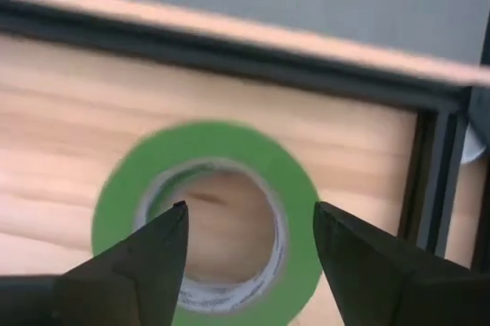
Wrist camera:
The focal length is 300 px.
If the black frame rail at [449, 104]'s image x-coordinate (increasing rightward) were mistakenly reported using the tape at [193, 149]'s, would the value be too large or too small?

too small

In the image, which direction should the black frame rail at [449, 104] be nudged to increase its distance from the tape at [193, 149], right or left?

right

